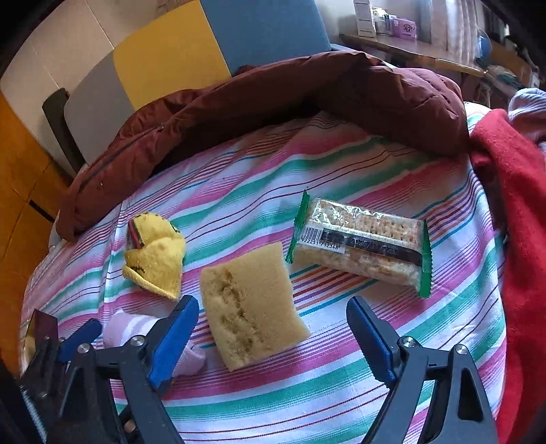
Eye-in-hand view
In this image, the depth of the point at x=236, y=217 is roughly 0.19 m.
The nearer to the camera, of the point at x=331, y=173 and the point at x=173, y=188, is the point at x=331, y=173.
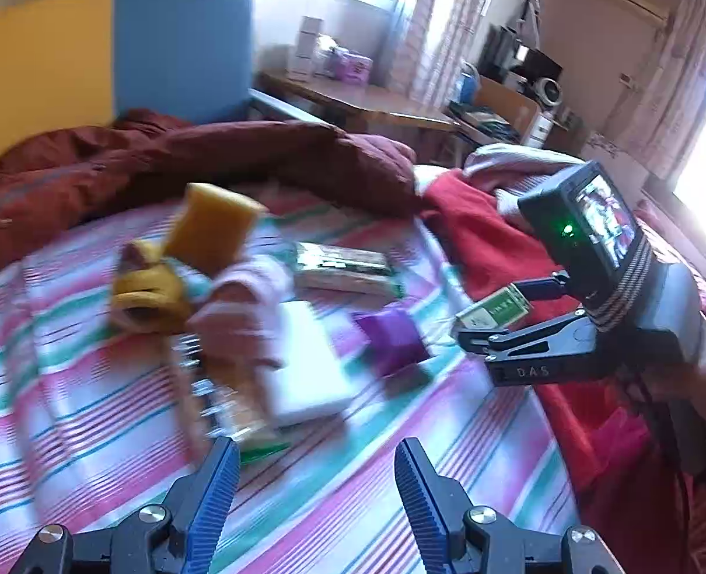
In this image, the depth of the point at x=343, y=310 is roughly 0.32 m.
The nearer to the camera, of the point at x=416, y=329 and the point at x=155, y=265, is the point at x=155, y=265.
